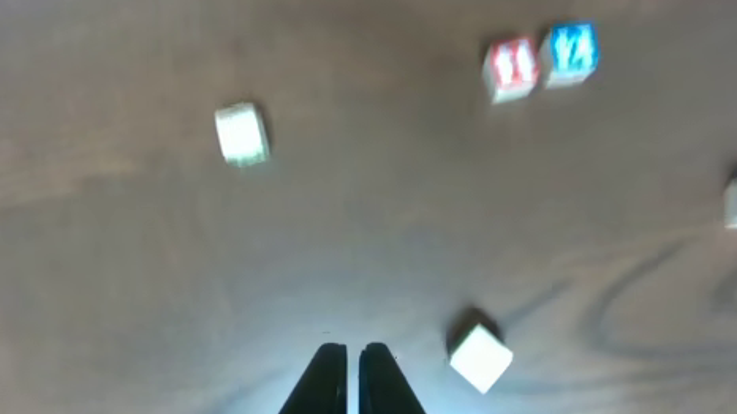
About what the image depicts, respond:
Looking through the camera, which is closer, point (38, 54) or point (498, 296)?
point (498, 296)

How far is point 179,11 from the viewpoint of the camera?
420mm

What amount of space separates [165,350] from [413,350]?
18.9cm

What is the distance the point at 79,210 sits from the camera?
406mm

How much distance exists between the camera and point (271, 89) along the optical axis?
408mm

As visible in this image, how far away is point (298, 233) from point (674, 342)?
28.2 cm

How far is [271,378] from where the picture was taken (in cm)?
38.5

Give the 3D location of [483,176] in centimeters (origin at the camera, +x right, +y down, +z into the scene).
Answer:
(8.6, -2.4, 39.2)

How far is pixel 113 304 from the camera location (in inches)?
15.61

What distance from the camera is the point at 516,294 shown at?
15.02 inches

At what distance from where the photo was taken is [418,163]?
39.6 centimetres

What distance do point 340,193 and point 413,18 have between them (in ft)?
0.502

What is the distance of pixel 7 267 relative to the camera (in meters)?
0.404

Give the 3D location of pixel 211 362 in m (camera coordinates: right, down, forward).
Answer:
(-0.119, 0.118, 0.388)

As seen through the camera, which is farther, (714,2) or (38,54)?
(38,54)

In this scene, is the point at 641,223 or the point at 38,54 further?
the point at 38,54

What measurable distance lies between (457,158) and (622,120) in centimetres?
12.6
